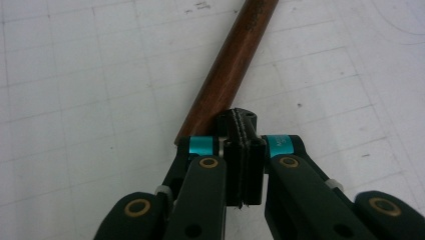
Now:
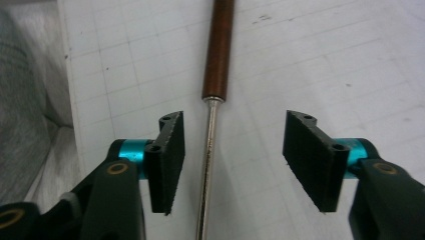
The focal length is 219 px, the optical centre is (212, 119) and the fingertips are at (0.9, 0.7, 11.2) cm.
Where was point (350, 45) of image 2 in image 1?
[307, 52]
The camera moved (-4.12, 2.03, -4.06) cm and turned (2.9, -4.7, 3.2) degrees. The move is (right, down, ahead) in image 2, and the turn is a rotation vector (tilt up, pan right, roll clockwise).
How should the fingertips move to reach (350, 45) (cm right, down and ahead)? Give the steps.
Same point in image 1: (307, 52)
Lens distortion: small
With the camera's turn undone = (307, 52) rotated by (-2.9, 4.7, -3.2) degrees = (324, 56)
Shift in x = 324 - 350 = -26 px
Pixels from centre = 324 - 212 = 112 px
Depth = (focal length * move right - pixels from centre * move ahead) / shift = (219 * (-4.12) - 112 * (-4.06)) / (-26) = (-902.28 - (-454.72)) / (-26) = -447.56 / (-26) = 17.2 cm
Right of the camera ≈ 11.0 cm
Down from the camera ≈ -5.9 cm
From the fingertips = (right, down, depth) - fingertips = (11.0, -5.9, 17.2) - (0.9, 0.7, 11.2) = (10.1, -6.6, 6.0) cm
Between the fingers? no
